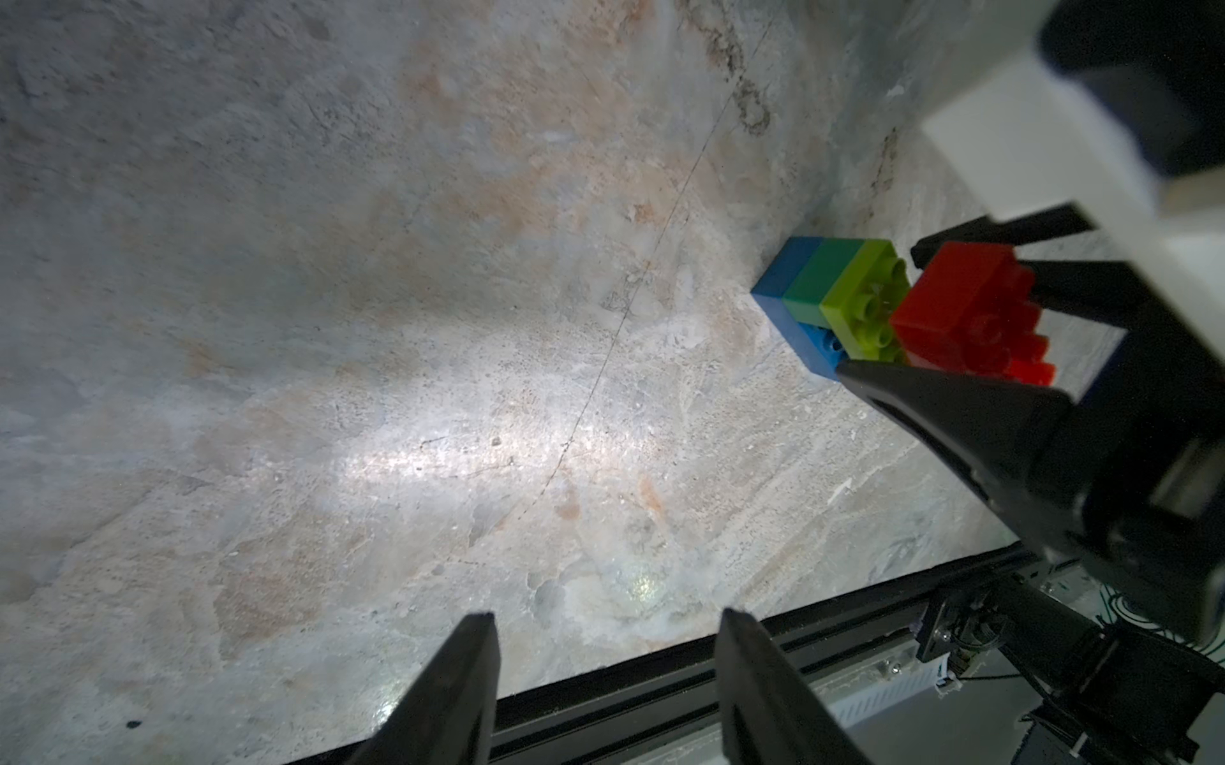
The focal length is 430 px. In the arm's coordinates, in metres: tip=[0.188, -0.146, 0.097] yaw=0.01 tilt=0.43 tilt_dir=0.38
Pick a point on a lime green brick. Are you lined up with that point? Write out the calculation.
Lime green brick: pixel (869, 288)
Spot straight below the gripper: (516, 453)
Gap right in the picture ≈ 0.134 m
Gap up in the picture ≈ 0.061 m
Picture right, in the arm's axes = (cos(yaw), sin(yaw)) = (cos(0.01), sin(0.01)) = (1.000, 0.010)
Picture up, in the arm's axes = (-sin(yaw), cos(yaw)) = (-0.010, 1.000)
Move = gap right × picture right + gap up × picture up = 0.134 × (1.000, 0.010) + 0.061 × (-0.010, 1.000) = (0.133, 0.062) m
Target = tip + move = (0.188, -0.146) + (0.133, 0.062) = (0.321, -0.084) m
Distance to move = √(0.133² + 0.062²) = 0.147 m
Lined up (within 0.02 m)? 0.147 ≥ 0.02, so no
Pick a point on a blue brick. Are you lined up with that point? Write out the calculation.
Blue brick: pixel (814, 343)
Spot straight below the gripper: (516, 453)
Gap right in the picture ≈ 0.133 m
Gap up in the picture ≈ 0.035 m
Picture right, in the arm's axes = (cos(yaw), sin(yaw)) = (cos(0.01), sin(0.01)) = (1.000, 0.010)
Picture up, in the arm's axes = (-sin(yaw), cos(yaw)) = (-0.010, 1.000)
Move = gap right × picture right + gap up × picture up = 0.133 × (1.000, 0.010) + 0.035 × (-0.010, 1.000) = (0.133, 0.036) m
Target = tip + move = (0.188, -0.146) + (0.133, 0.036) = (0.321, -0.110) m
Distance to move = √(0.133² + 0.036²) = 0.138 m
Lined up (within 0.02 m)? 0.138 ≥ 0.02, so no
